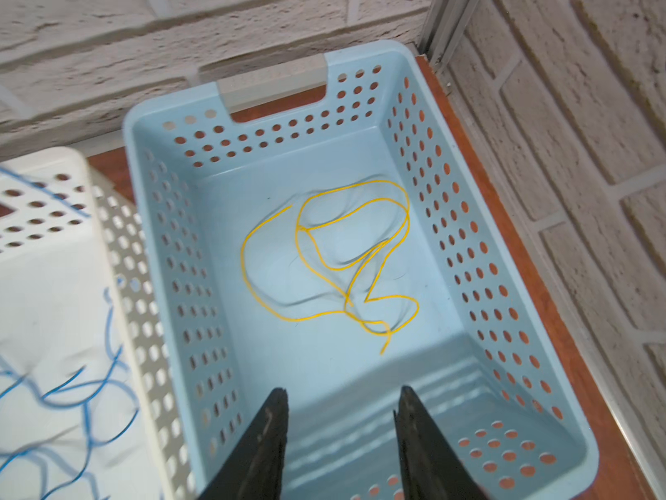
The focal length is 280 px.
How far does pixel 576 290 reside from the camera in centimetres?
30.0

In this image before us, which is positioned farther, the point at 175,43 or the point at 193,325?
the point at 175,43

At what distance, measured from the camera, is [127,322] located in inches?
6.37

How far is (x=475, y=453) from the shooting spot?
0.622ft

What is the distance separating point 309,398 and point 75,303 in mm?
201

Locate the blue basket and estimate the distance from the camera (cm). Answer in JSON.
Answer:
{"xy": [394, 53], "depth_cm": 21.7}

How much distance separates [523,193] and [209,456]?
0.376m

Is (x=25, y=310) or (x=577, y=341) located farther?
(x=577, y=341)

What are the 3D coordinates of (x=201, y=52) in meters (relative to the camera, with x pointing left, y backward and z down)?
(0.120, -0.258, -0.168)

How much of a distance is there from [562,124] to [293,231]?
0.880ft

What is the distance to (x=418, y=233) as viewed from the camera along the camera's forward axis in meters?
0.263

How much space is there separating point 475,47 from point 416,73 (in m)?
0.166

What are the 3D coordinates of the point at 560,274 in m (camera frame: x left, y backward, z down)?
(-0.262, -0.312, 0.027)

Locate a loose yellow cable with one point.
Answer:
(332, 268)

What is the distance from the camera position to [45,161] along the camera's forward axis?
18.0 cm

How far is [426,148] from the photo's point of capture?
0.227 meters

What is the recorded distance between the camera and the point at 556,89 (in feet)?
0.807

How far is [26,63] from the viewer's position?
217mm

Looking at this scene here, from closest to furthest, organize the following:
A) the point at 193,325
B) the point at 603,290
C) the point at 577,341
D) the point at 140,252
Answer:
1. the point at 193,325
2. the point at 140,252
3. the point at 603,290
4. the point at 577,341
